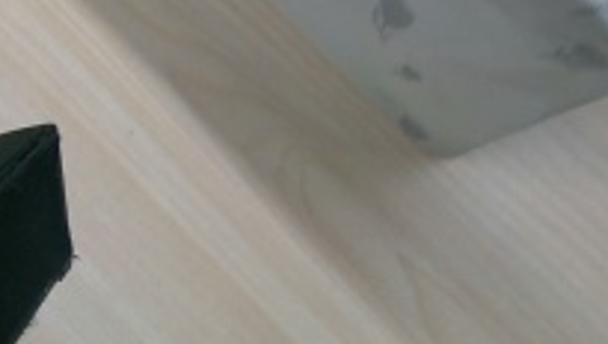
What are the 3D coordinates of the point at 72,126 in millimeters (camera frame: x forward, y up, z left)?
(341, 25, 122)

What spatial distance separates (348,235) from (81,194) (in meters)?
0.14

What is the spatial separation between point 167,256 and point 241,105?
0.09 meters

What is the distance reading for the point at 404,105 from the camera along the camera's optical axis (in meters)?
0.32

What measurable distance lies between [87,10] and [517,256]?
269mm

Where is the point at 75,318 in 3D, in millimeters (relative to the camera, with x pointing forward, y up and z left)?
(330, -72, 114)

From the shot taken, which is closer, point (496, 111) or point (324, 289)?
point (496, 111)

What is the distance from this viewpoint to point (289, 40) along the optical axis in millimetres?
354

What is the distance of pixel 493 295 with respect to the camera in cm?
34.6

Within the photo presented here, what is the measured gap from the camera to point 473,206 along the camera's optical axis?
0.35m

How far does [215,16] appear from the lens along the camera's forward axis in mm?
353

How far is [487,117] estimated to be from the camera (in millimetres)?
261

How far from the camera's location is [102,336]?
330mm

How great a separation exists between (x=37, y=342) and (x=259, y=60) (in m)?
0.18

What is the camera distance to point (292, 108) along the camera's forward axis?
0.35 m

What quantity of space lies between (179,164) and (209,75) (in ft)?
0.17

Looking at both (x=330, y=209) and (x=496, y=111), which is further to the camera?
(x=330, y=209)

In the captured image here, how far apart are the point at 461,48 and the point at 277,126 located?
0.456 feet

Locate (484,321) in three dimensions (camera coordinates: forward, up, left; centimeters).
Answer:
(34.4, -7.7, -9.4)

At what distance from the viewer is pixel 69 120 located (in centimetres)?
34.1
